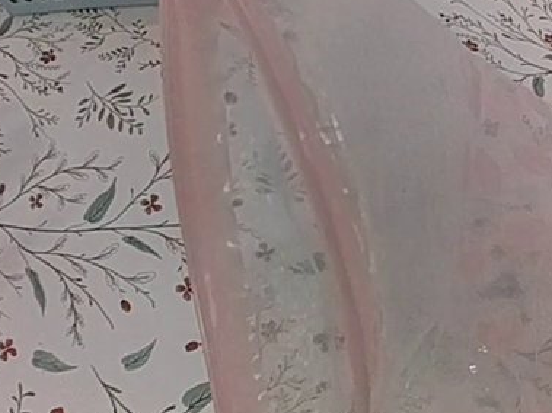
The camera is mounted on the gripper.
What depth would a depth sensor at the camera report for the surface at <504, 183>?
Looks like 0.333 m.
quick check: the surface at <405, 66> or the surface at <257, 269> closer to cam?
It's the surface at <257, 269>.
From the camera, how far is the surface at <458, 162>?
Looks like 0.339 m.
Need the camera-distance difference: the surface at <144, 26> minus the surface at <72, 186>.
Around 0.051 m, I think.
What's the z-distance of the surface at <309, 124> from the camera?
0.346 m.
